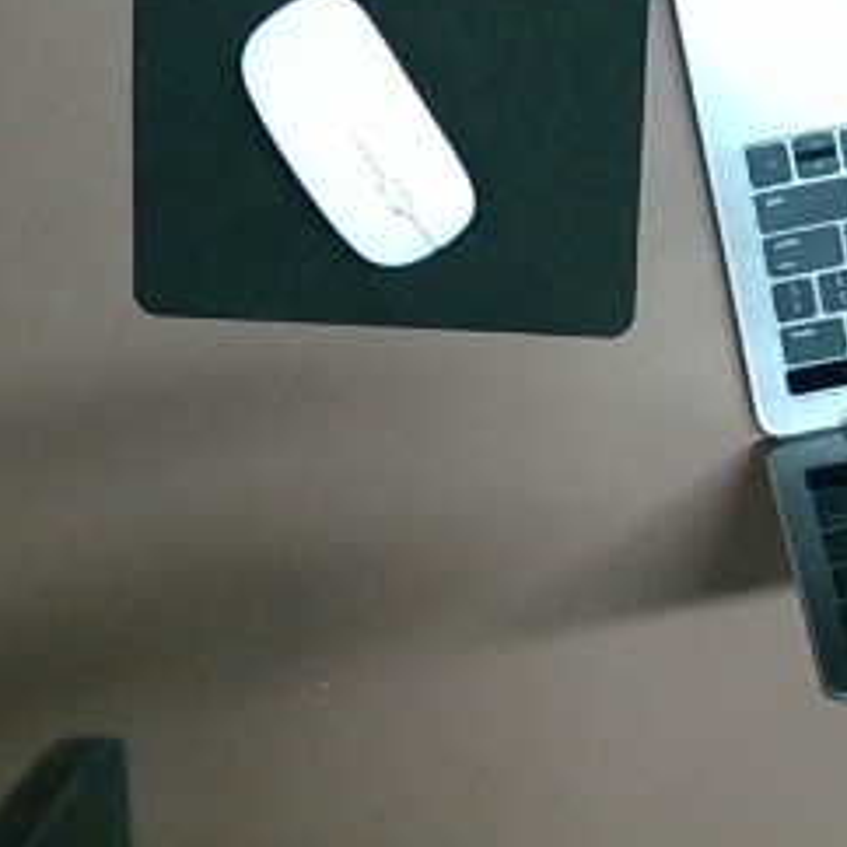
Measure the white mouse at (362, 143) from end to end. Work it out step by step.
Physical size ≈ 11.2 cm
Edge pixels: (279, 12), (433, 255)
Apparent size = √((433 - 279)² + (255 - 12)²) = 288 px
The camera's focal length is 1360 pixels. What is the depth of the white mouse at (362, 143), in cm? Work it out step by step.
Depth = focal length · physical size / apparent size = 1360 · 11.2 / 288 = 52.9 cm
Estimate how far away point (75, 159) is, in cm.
54.9
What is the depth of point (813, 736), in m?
0.573
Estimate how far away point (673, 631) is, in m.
0.569
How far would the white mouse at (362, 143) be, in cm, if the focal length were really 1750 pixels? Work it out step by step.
Depth = focal length · physical size / apparent size = 1750 · 11.2 / 288 = 68.1 cm
